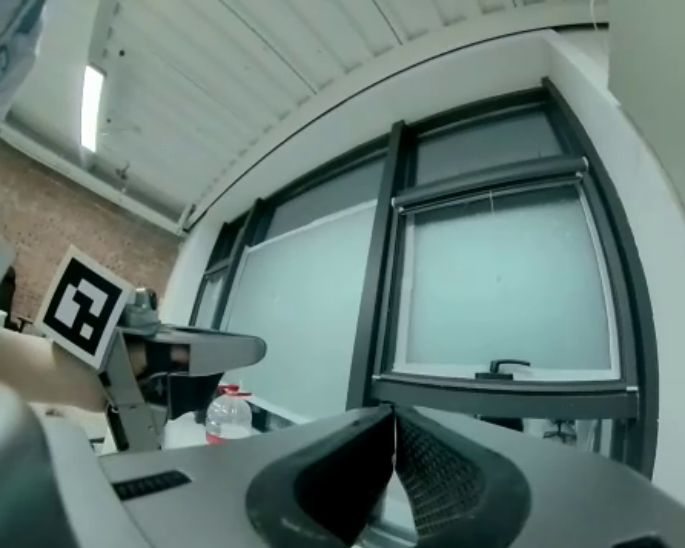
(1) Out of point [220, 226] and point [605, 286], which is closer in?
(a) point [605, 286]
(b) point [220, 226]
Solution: a
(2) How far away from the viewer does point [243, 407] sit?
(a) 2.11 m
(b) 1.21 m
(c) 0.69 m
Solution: b
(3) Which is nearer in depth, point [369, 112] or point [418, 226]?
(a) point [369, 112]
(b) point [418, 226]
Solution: b
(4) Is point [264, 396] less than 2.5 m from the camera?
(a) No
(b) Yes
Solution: b
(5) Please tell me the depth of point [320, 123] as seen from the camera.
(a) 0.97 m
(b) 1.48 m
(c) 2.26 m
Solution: b
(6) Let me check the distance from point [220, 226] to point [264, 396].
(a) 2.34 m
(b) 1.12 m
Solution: a
